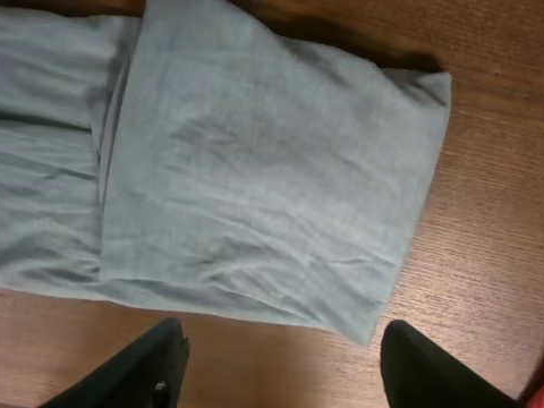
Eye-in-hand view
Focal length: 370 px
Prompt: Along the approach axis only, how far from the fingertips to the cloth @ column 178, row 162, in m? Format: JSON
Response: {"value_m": 0.130}

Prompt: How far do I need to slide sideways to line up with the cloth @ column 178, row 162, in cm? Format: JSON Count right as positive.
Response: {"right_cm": -6.1}

